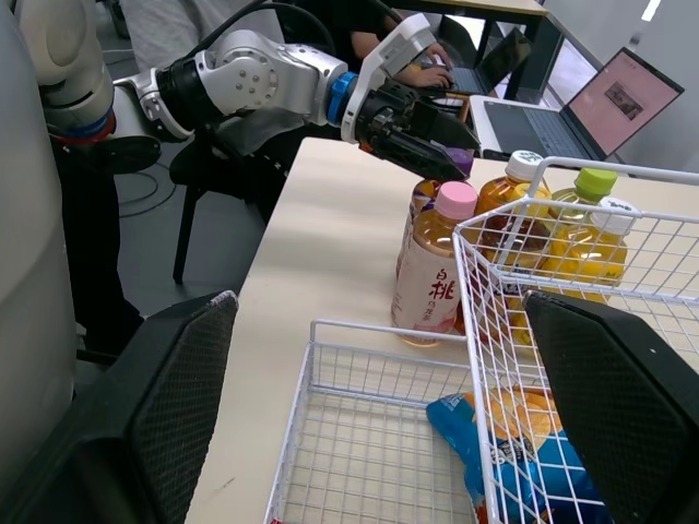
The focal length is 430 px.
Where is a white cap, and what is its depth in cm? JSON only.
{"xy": [522, 164], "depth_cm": 38.5}
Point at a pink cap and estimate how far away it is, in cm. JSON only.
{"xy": [457, 199], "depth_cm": 33.3}
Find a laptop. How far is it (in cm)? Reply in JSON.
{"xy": [629, 92], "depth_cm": 115.0}
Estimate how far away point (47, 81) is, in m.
0.299
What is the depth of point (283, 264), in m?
0.484
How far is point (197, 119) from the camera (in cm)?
40.5
